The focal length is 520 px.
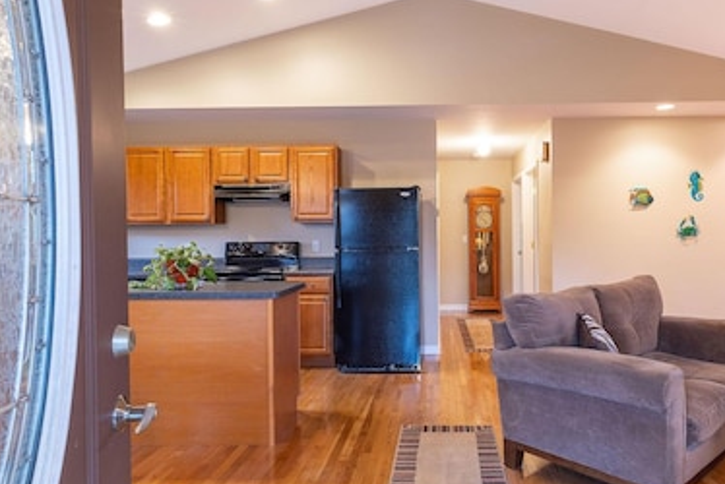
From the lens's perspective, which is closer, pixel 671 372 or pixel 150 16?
pixel 671 372

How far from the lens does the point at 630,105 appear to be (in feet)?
14.0

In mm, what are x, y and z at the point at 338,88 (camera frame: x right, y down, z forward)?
(-172, -1296, 4461)

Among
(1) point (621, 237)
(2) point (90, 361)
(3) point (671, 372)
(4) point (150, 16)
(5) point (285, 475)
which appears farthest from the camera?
(1) point (621, 237)

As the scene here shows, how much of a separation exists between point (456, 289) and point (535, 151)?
2.90m

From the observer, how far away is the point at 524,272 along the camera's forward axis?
6.81 metres

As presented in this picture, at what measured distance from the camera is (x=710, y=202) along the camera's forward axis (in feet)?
15.0

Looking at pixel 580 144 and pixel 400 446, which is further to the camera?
pixel 580 144

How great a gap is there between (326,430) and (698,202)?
3.97 metres

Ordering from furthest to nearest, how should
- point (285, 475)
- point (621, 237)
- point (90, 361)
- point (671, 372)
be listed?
point (621, 237)
point (285, 475)
point (671, 372)
point (90, 361)

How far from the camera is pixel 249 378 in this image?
3111 millimetres

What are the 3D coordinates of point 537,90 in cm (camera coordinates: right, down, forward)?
(150, -129, 426)

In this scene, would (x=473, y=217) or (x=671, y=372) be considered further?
(x=473, y=217)

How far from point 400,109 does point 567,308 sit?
2.64 m

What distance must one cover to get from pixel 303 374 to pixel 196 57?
288 centimetres

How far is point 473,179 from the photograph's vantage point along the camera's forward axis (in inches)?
316

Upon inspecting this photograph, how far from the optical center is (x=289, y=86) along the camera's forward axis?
4550 mm

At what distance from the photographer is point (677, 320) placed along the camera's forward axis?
2.93 metres

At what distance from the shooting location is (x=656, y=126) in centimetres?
465

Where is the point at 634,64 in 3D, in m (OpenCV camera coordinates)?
(2.30, -1.50, 4.12)

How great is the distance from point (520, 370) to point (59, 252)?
2.12 metres

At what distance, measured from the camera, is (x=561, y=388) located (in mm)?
2269

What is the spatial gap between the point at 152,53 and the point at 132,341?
13.8ft
